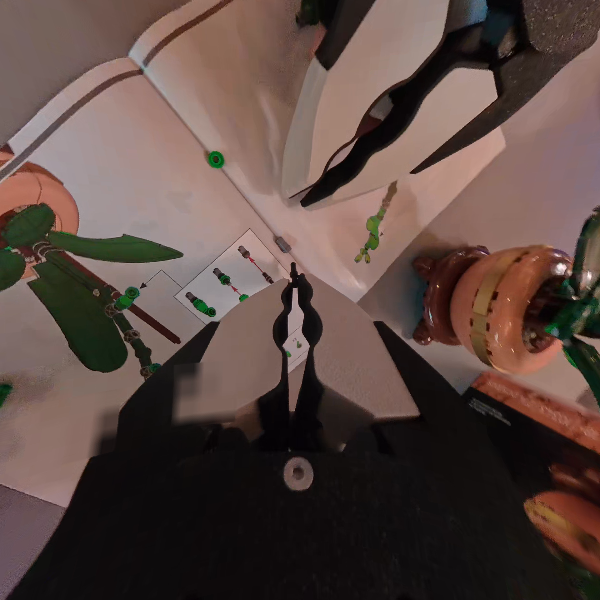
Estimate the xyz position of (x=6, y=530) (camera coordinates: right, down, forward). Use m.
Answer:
(-0.157, 0.123, 0.135)

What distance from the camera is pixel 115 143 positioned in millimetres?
118

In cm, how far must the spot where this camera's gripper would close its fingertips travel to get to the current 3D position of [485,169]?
19.0

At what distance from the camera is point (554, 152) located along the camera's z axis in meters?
0.231

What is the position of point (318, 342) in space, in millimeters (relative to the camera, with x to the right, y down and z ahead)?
(6, 14, 85)

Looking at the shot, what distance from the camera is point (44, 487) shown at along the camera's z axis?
137 mm

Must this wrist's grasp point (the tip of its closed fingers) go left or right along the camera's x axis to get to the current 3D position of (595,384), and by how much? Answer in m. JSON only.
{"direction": "right", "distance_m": 0.133}

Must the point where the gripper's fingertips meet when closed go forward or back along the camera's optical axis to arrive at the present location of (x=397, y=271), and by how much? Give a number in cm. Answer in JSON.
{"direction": "forward", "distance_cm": 5.1}

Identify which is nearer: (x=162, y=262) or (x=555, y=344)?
(x=162, y=262)

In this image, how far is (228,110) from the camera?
0.432ft

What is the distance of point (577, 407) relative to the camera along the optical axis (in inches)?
7.79

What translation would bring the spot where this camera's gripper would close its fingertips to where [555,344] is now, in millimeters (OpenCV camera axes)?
(163, 39, 16)

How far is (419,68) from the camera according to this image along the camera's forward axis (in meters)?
0.092

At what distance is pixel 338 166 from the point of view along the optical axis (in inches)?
5.00

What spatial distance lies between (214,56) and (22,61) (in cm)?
7.8

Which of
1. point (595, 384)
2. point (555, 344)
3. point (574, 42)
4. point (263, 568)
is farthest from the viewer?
point (555, 344)

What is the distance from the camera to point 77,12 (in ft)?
0.346

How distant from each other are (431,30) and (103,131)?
13.8 centimetres

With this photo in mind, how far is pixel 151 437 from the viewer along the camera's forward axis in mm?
59

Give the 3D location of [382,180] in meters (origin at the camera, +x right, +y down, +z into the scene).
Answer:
(0.041, -0.060, 0.127)

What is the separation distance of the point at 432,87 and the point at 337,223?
8.2cm

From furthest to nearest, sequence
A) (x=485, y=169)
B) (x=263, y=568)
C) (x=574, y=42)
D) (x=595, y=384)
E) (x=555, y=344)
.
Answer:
(x=485, y=169), (x=555, y=344), (x=595, y=384), (x=574, y=42), (x=263, y=568)

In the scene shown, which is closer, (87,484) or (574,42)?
(87,484)

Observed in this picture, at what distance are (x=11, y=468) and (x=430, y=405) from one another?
0.203 m

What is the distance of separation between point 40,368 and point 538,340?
0.910ft

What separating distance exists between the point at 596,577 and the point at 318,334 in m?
0.210

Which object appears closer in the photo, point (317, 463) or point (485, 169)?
point (317, 463)
